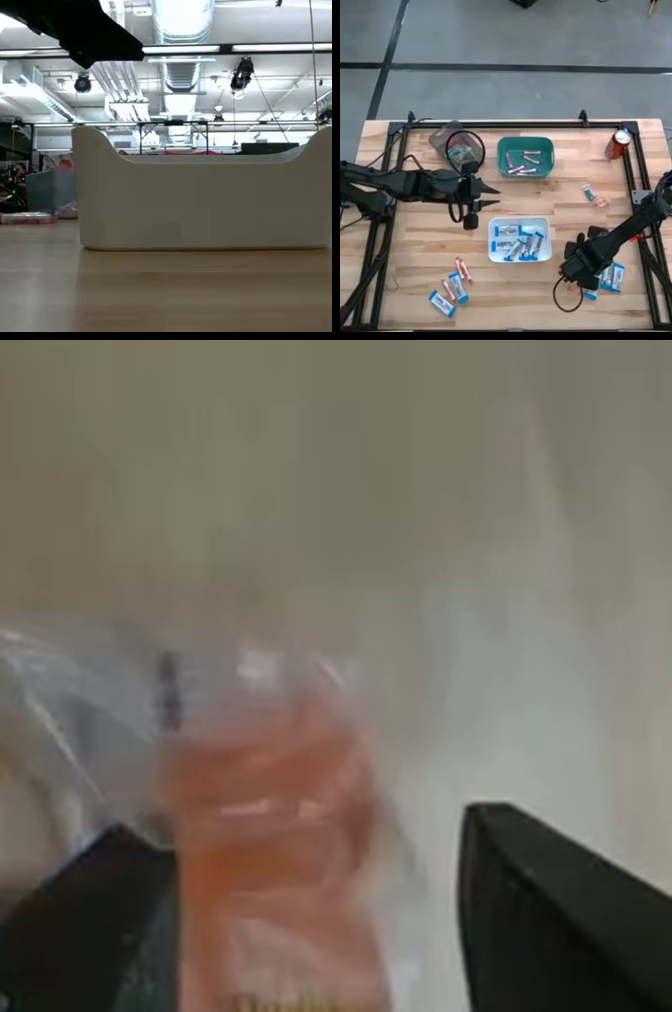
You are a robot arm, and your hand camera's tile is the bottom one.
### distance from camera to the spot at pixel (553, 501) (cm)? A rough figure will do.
Roughly 11 cm

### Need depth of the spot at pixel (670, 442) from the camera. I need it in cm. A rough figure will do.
Roughly 11 cm

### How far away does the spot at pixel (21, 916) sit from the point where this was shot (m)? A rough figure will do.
Roughly 0.08 m

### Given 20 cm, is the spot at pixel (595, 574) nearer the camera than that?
Yes

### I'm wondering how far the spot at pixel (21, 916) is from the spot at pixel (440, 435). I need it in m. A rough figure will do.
Roughly 0.05 m

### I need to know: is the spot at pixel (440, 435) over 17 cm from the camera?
No

